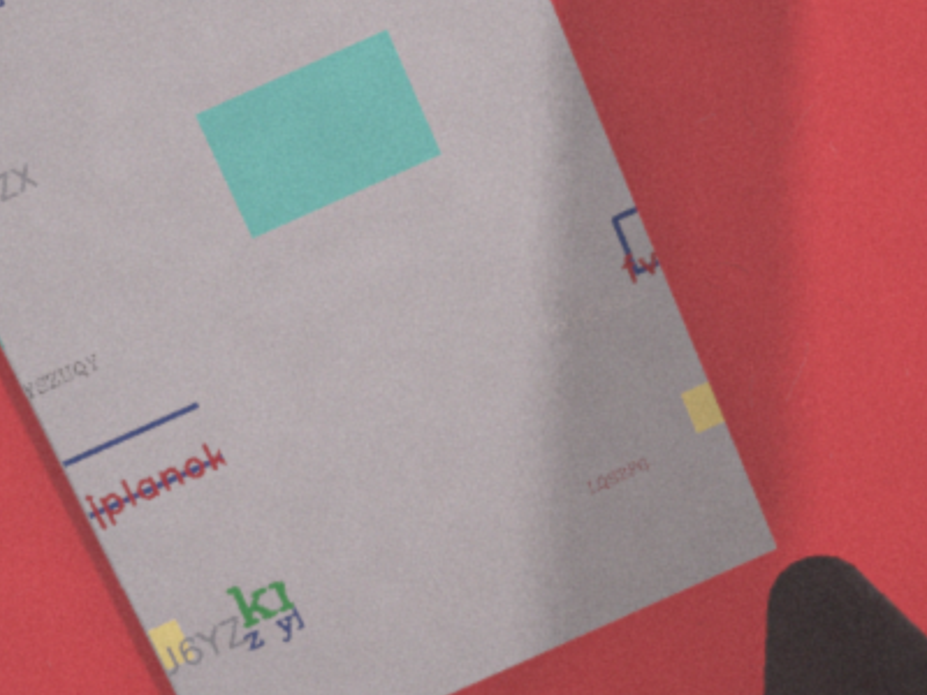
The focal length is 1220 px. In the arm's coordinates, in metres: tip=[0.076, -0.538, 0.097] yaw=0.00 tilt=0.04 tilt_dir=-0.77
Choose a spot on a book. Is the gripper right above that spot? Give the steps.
Book: at (307, 244)
Going straight down, the gripper lands at: (315, 279)
Gap right in the image ≈ -0.002 m
Gap up in the image ≈ 0.009 m
Image right, in the arm's axes = (cos(yaw), sin(yaw)) = (cos(0.00), sin(0.00)) = (1.000, 0.000)
Image up, in the arm's axes = (-sin(yaw), cos(yaw)) = (0.000, 1.000)
Move = gap right × image right + gap up × image up = -0.002 × (1.000, 0.000) + 0.009 × (0.000, 1.000) = (-0.002, 0.009) m
New position = tip + move = (0.076, -0.538) + (-0.002, 0.009) = (0.074, -0.529) m
Length of the move = √((-0.002)² + 0.009²) = 0.009 m
Lined up (within 0.02 m)? 0.009 < 0.02, so yes
